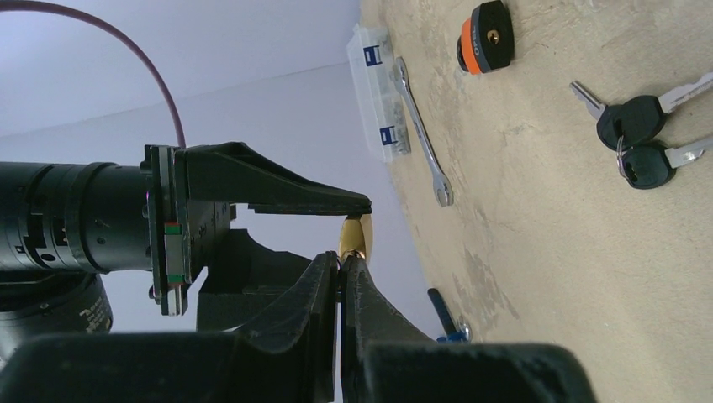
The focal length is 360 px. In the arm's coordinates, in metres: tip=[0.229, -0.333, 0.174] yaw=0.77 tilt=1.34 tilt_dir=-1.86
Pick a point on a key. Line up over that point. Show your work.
Key: pixel (652, 161)
Going straight down, the gripper lands at: (692, 171)
Offset right in the image ≈ -0.010 m
Offset up in the image ≈ -0.009 m, after correcting for the viewing angle (in raw pixels, the point is above the landing spot)
Image right, in the arm's axes = (cos(yaw), sin(yaw)) = (cos(0.77), sin(0.77)) = (0.718, 0.696)
Image up, in the arm's axes = (-sin(yaw), cos(yaw)) = (-0.696, 0.718)
Move = offset right × image right + offset up × image up = -0.010 × (0.718, 0.696) + (-0.009) × (-0.696, 0.718) = (-0.001, -0.013) m
Target = tip + move = (0.229, -0.333) + (-0.001, -0.013) = (0.228, -0.346) m
Length of the move = √((-0.001)² + (-0.013)²) = 0.013 m
Lined up to begin with (within 0.02 m)? 0.013 < 0.02, so yes
